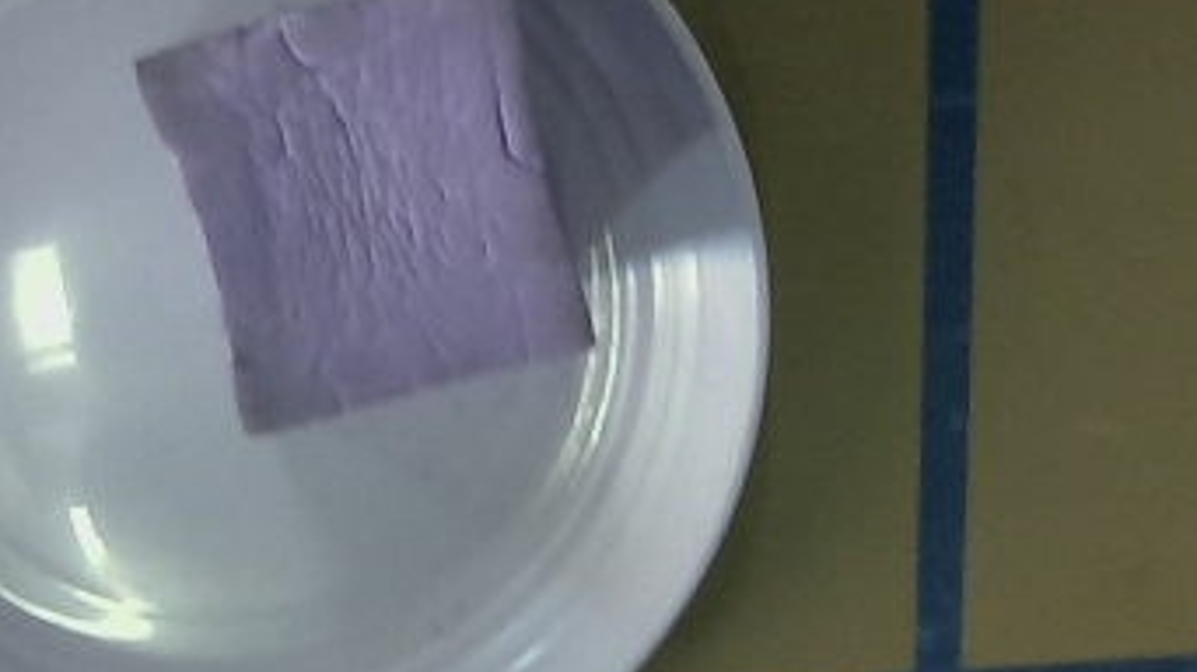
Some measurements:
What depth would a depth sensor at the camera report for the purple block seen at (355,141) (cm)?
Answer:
roughly 24.4cm
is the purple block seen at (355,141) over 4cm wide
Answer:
yes
